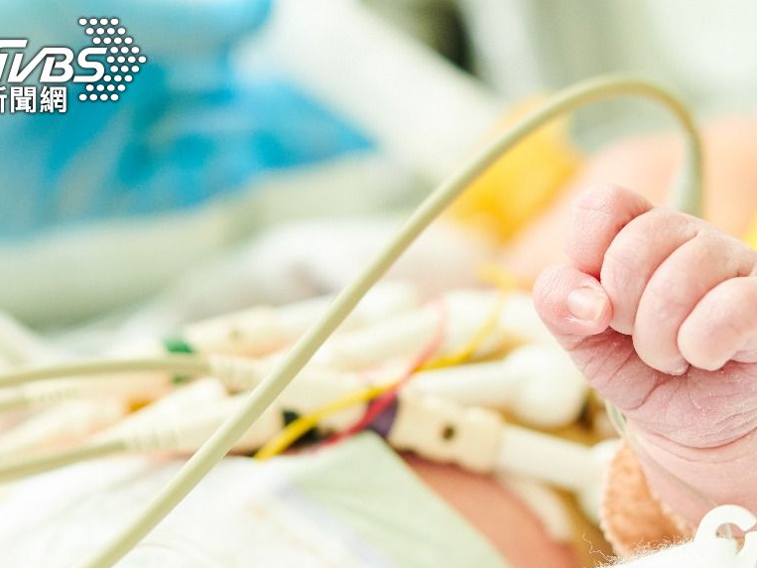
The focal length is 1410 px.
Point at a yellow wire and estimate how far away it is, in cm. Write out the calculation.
Pixel: (380, 389)
Opposite edges: (254, 458), (513, 284)
Size in the image = sqrt((513 - 254)**2 + (458 - 284)**2) = 312 px
Actual size ~ 5.5 cm
Depth = focal length * actual size / size in the image = 1410 * 5.5 / 312 = 24.9 cm
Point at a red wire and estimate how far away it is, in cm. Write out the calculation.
Pixel: (397, 385)
Opposite edges: (327, 446), (446, 306)
Size in the image = sqrt((446 - 327)**2 + (446 - 306)**2) = 184 px
Actual size ~ 3.2 cm
Depth = focal length * actual size / size in the image = 1410 * 3.2 / 184 = 24.5 cm
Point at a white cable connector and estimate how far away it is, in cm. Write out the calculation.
Pixel: (291, 322)
Opposite edges: (186, 342), (420, 296)
Size in the image = sqrt((420 - 186)**2 + (342 - 296)**2) = 238 px
Actual size ~ 4.6 cm
Depth = focal length * actual size / size in the image = 1410 * 4.6 / 238 = 27.3 cm
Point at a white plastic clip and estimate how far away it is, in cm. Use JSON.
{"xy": [741, 525], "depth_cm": 18.7}
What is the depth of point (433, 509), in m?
0.242
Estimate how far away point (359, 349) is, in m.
0.267
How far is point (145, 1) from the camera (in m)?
0.344
